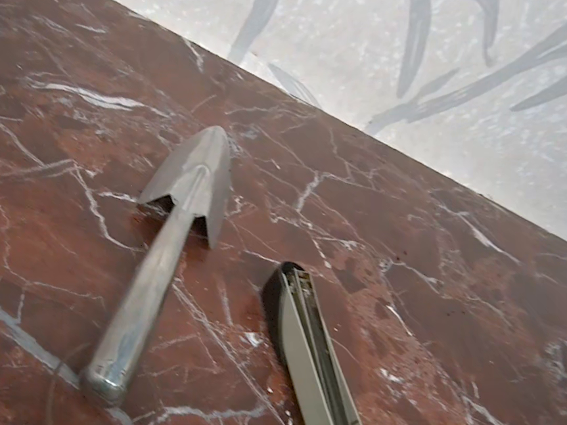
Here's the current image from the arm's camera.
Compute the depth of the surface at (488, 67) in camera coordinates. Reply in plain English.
Along the camera's viewing axis, the surface at (488, 67) is 64 cm out.
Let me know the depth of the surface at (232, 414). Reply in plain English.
The distance from the camera to the surface at (232, 414) is 24 cm.
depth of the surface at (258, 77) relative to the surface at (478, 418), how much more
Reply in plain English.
Relative to the surface at (478, 418), the surface at (258, 77) is further back by 23 cm.
